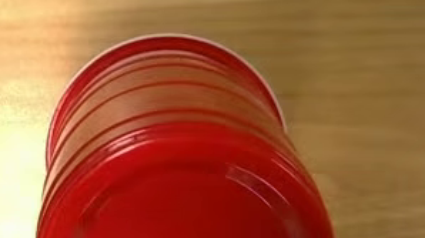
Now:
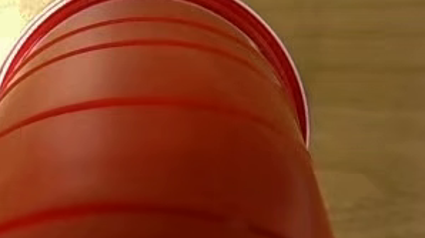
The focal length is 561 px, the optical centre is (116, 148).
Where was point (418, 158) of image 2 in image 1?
[360, 162]
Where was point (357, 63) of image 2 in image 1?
[307, 92]
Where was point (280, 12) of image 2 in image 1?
[250, 57]
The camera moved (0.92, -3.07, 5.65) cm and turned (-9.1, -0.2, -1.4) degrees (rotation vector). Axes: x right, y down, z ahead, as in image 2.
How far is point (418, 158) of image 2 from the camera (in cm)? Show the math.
In image 1: (360, 162)
Lens distortion: small
With the camera's turn undone = (360, 162) rotated by (9.1, 0.2, 1.4) degrees = (365, 78)
Shift in y = 78 - 158 = -80 px
Pixels from centre = 78 - 148 = -70 px
Depth = (focal length * move down - pixels from centre * move ahead) / shift = (561 * (-3.07) - (-70) * 5.65) / (-80) = (-1722.27 - (-395.5)) / (-80) = -1326.77 / (-80) = 16.6 cm
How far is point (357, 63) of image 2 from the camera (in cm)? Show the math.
In image 1: (307, 92)
Lens distortion: small
With the camera's turn undone = (307, 92) rotated by (9.1, 0.2, 1.4) degrees = (317, 5)
Shift in y = 5 - 63 = -58 px
Pixels from centre = 5 - 148 = -143 px
Depth = (focal length * move down - pixels from centre * move ahead) / shift = (561 * (-3.07) - (-143) * 5.65) / (-58) = (-1722.27 - (-807.95)) / (-58) = -914.32 / (-58) = 15.8 cm
